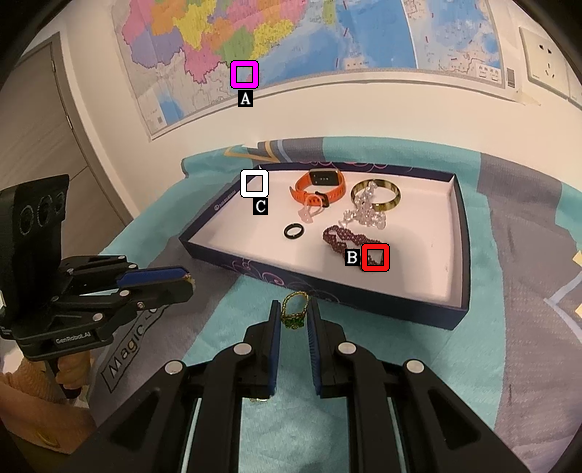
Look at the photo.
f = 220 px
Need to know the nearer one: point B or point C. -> The nearer one is point B.
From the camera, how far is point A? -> Its depth is about 309 mm.
